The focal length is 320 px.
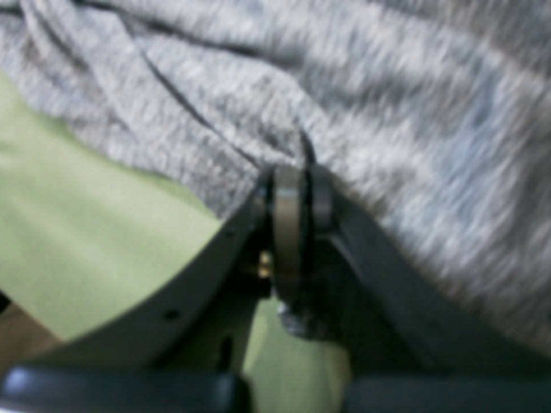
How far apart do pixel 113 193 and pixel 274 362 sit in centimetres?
12.0

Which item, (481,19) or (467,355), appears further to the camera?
(481,19)

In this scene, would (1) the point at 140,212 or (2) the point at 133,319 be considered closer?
(2) the point at 133,319

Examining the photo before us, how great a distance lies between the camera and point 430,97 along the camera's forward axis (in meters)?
0.113

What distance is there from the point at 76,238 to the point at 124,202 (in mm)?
33

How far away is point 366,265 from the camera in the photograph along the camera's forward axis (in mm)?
69

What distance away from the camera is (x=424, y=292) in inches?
2.41

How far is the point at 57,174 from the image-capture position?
0.187 metres

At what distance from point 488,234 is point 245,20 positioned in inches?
5.26

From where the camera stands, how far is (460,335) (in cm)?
5.1

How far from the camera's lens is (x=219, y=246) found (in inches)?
3.20

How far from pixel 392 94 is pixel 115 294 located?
0.158 metres

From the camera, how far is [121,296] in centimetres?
16.2

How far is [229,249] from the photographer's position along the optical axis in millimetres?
80

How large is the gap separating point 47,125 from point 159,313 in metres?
0.192

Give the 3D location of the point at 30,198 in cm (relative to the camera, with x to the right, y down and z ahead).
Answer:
(-13.9, -0.5, 18.9)

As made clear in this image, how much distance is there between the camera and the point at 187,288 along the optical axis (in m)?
0.066

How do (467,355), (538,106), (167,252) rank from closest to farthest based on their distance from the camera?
1. (467,355)
2. (538,106)
3. (167,252)

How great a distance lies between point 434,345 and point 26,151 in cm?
23.6

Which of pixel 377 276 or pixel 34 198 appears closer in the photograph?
pixel 377 276

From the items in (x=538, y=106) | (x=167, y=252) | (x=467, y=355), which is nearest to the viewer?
(x=467, y=355)

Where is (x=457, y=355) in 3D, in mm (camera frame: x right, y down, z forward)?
(29, 23, 47)

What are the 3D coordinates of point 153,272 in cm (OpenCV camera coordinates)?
(-5.9, 3.2, 15.9)
